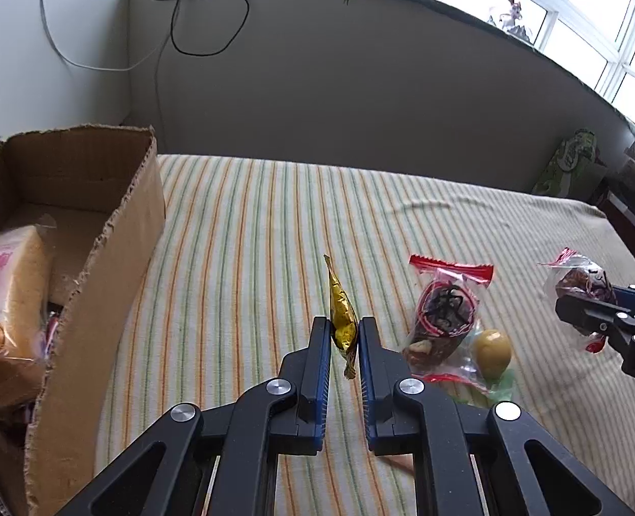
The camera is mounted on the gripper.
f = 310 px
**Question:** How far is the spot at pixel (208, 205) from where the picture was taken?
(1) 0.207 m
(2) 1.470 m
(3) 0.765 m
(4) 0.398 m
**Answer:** 1

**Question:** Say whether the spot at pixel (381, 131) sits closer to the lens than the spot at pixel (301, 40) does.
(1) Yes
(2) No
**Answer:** 2

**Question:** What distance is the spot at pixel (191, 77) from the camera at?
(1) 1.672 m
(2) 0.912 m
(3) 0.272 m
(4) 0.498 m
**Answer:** 4

